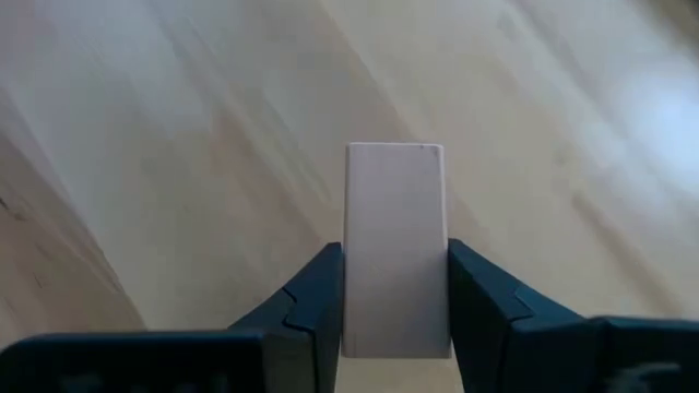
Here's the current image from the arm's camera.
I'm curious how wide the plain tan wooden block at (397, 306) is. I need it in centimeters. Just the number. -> 2.7
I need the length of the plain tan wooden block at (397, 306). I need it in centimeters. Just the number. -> 5.8
